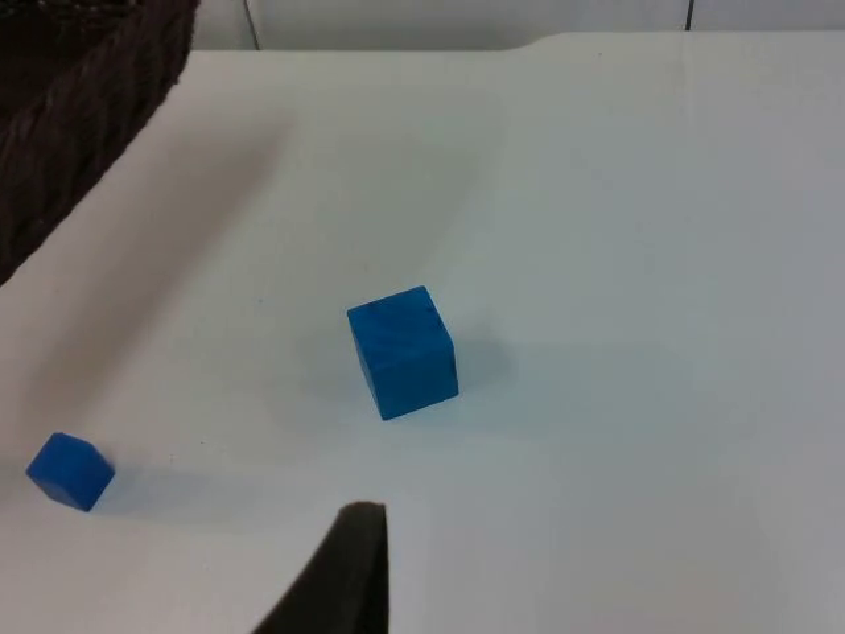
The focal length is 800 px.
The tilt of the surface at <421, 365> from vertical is 1°.
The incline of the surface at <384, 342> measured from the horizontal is 1°.
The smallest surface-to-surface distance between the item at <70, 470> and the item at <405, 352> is 15.1 centimeters.
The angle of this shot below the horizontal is 48°.
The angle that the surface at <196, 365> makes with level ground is 0°.
